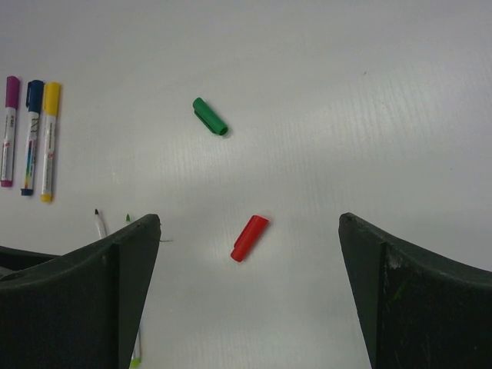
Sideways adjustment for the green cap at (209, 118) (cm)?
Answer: 3.6 cm left
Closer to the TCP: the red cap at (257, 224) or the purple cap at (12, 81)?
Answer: the red cap
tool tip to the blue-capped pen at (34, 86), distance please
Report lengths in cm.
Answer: 35.9 cm
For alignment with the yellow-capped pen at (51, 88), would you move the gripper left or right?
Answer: left
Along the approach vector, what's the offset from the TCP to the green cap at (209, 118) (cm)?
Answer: 13.5 cm
